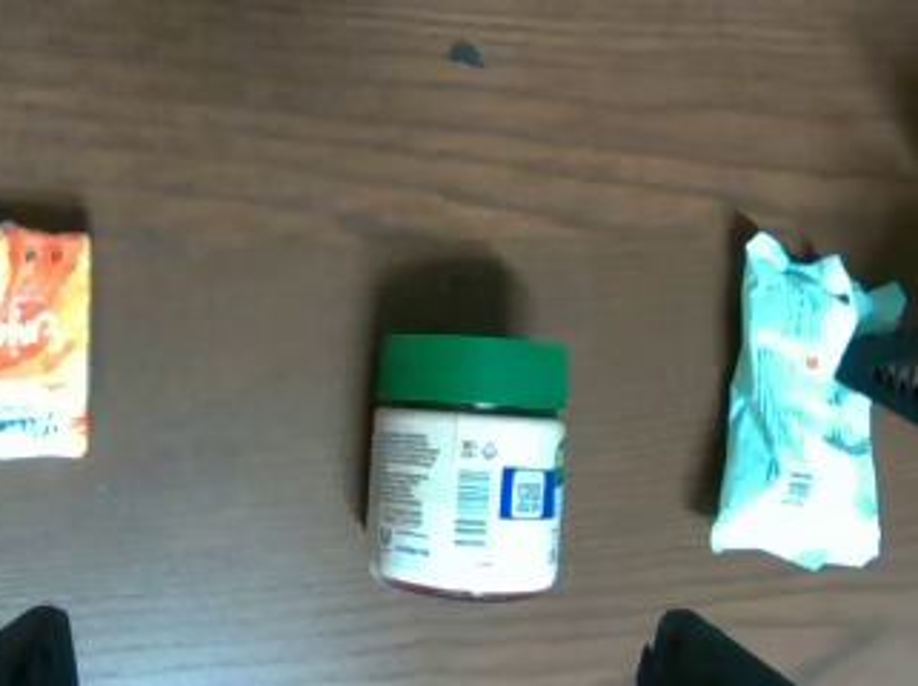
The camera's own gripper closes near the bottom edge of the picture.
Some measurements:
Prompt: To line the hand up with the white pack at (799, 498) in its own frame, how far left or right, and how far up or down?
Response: 18.3 cm right; 15.5 cm down

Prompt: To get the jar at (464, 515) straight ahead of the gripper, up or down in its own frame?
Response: down

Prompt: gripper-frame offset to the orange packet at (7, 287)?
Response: 11.1 cm left; 4.6 cm down; 20.3 cm forward

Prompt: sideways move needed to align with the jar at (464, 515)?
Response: 3.6 cm right

